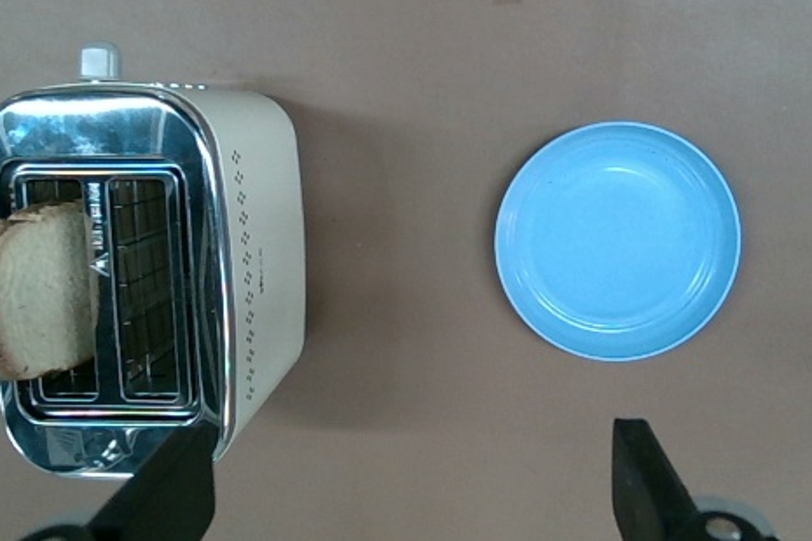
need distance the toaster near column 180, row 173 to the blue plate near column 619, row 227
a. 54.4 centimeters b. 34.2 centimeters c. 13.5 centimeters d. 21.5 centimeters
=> b
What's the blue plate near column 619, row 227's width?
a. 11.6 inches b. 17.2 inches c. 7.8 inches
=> c
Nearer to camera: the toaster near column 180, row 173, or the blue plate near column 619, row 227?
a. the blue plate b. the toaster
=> b
